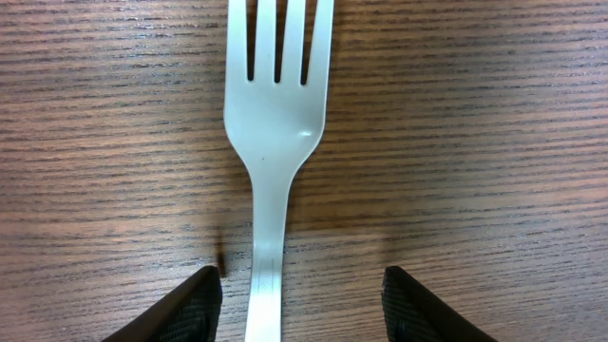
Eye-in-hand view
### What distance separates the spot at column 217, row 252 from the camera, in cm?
10.0 centimetres

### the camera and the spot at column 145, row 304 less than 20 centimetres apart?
yes

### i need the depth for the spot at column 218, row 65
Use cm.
8.2 centimetres

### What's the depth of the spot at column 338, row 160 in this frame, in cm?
9.2 centimetres

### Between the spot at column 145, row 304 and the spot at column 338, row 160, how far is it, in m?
0.082 metres

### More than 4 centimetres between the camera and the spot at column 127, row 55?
yes

